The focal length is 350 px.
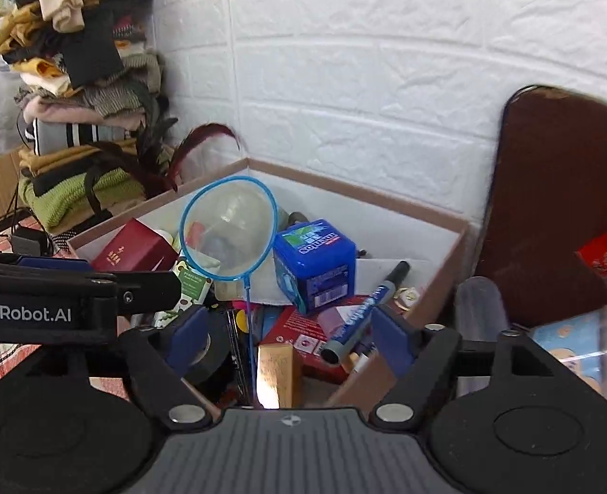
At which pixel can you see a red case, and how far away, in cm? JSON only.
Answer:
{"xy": [130, 250], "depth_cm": 30.0}

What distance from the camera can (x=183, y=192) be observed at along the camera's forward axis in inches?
15.64

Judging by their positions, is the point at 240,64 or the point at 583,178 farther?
the point at 240,64

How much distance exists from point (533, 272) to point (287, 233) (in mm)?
219

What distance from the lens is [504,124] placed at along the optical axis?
23.0cm

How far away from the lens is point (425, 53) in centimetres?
25.2

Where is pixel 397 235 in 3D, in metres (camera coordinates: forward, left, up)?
(0.353, -0.096, 0.011)

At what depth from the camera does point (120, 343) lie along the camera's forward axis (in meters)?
0.083

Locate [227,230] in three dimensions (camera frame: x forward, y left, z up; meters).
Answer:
(0.318, 0.070, 0.015)

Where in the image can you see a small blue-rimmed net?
(230, 227)

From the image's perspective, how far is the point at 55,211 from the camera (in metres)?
0.418

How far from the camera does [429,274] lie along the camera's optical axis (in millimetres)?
316

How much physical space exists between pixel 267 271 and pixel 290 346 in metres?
0.112

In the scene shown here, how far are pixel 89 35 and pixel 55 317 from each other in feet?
1.589

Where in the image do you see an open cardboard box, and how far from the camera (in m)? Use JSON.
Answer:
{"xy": [438, 292], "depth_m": 0.261}

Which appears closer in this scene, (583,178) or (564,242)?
(583,178)

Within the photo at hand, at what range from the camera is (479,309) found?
268 mm

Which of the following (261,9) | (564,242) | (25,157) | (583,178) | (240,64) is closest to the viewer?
(583,178)

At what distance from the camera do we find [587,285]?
0.225 meters

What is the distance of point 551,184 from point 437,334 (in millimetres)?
212

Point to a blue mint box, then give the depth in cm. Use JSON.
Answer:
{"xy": [312, 261], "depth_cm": 26.6}
